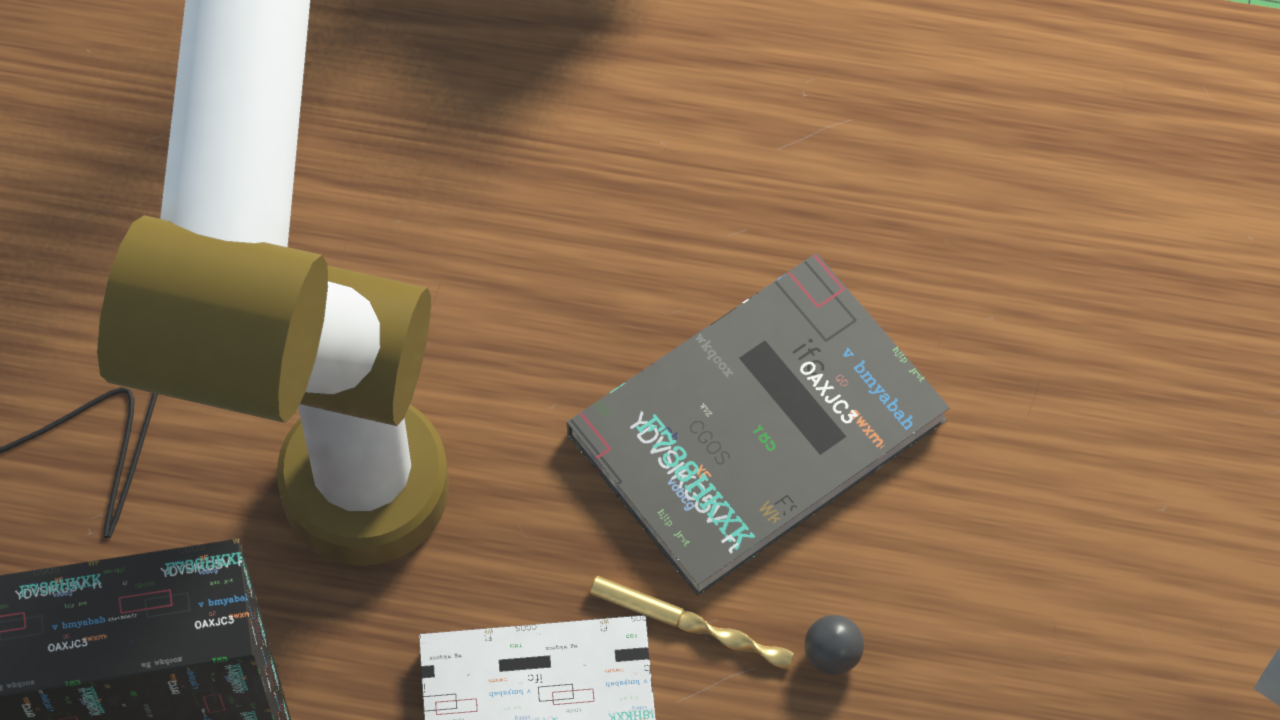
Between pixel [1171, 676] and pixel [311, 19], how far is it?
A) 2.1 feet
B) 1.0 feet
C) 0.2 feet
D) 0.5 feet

A) 2.1 feet

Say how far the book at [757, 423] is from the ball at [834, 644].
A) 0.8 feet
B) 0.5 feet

B) 0.5 feet

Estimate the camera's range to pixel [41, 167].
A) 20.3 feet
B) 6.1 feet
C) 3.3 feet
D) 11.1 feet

B) 6.1 feet

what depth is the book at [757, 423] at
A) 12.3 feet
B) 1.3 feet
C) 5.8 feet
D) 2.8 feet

C) 5.8 feet

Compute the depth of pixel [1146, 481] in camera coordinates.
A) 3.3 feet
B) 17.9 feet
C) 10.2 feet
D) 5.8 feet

D) 5.8 feet

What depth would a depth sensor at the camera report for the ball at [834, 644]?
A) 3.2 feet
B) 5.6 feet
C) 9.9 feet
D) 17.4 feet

B) 5.6 feet

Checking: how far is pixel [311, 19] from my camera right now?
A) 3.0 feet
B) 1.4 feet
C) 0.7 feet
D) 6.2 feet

D) 6.2 feet

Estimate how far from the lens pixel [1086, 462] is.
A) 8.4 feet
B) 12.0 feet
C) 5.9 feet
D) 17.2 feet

C) 5.9 feet

